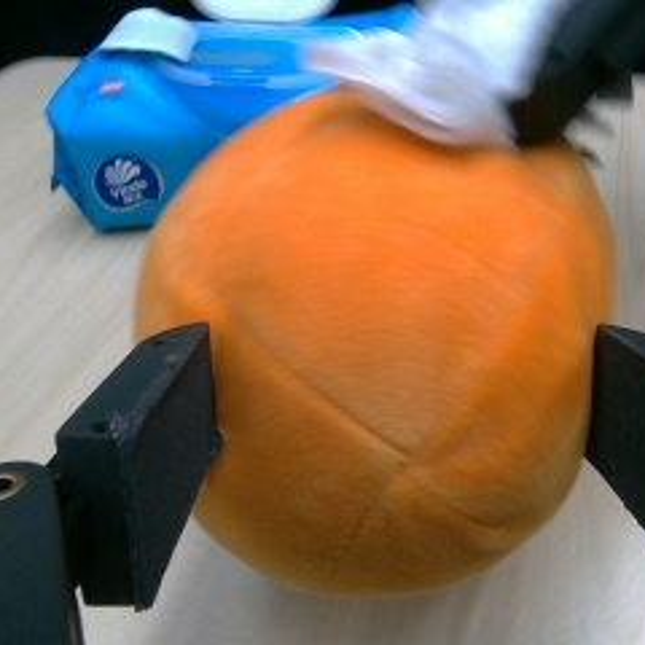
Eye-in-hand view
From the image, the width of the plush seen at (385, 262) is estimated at 7.8 centimeters.
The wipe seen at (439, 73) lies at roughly 10.6 centimeters from the camera.
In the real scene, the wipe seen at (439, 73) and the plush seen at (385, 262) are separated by 4.4 centimeters, point to point.
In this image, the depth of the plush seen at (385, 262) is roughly 8.5 centimeters.
